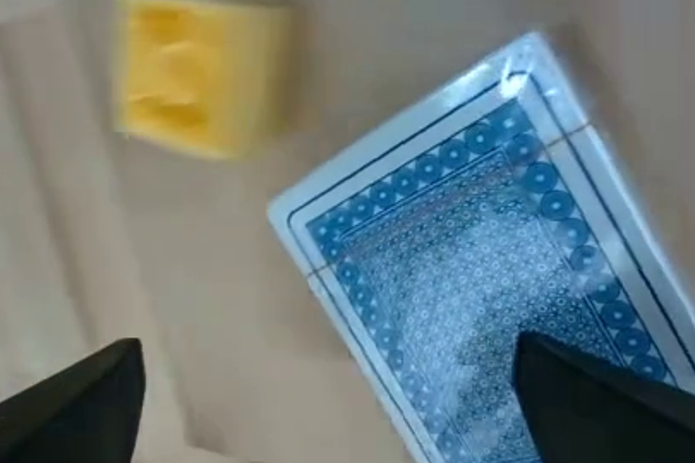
Query: Distance the end effector must still advance to draw level with the small yellow plastic block near (199,71)?
Result: Approximately 37mm
Query: Are the gripper fingertips closer than 20mm to the flat blue patterned card near (500,276)? Write 1 for yes and 0 for no.
Result: 0
Query: side-to-side offset of the small yellow plastic block near (199,71) from fingertips
Result: Left by 31mm
Query: According to the camera on the gripper, do we move up or down to point at the small yellow plastic block near (199,71)?
Result: Up
